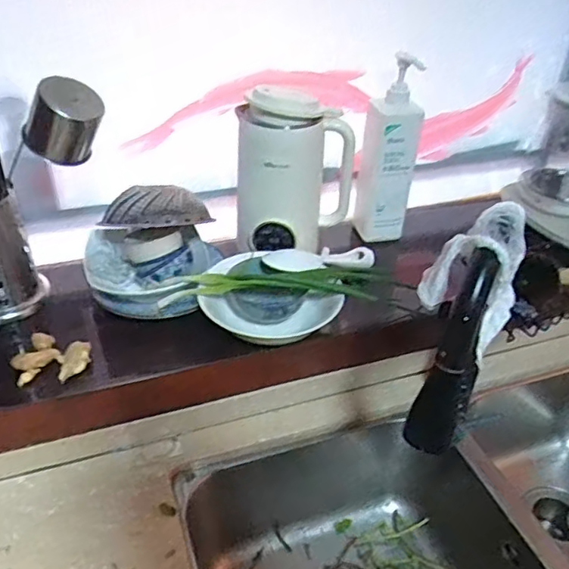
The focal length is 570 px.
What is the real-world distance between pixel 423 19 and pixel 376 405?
0.63 m

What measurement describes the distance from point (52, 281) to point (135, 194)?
20.7 centimetres

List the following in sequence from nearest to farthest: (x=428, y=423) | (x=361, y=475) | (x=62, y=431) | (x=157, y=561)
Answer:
(x=428, y=423) < (x=157, y=561) < (x=62, y=431) < (x=361, y=475)

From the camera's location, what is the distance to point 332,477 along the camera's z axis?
0.98m

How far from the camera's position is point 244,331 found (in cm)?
73.5

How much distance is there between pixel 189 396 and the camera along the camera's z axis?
755mm

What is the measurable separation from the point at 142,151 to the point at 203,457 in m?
0.44

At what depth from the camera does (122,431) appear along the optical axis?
2.376 feet

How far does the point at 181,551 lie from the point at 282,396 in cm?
24.0

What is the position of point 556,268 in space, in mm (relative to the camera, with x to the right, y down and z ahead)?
(346, -20, 720)

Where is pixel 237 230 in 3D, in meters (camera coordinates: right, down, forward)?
(-0.070, -0.081, 0.853)

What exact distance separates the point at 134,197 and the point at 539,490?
2.531 feet

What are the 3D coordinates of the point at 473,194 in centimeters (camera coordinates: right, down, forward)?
(35.7, -17.0, 107.3)

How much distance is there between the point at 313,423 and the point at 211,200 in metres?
0.36

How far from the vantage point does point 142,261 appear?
2.505 feet

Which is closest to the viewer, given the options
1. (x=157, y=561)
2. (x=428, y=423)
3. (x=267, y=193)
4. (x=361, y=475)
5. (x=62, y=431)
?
(x=428, y=423)

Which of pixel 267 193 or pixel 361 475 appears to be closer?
pixel 267 193

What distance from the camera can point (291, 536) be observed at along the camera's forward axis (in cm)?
84.8

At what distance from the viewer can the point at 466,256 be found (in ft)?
1.66

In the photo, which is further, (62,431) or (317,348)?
(317,348)

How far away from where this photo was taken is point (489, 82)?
0.92 meters

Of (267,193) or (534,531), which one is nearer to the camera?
(534,531)

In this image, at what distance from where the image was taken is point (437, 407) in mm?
531
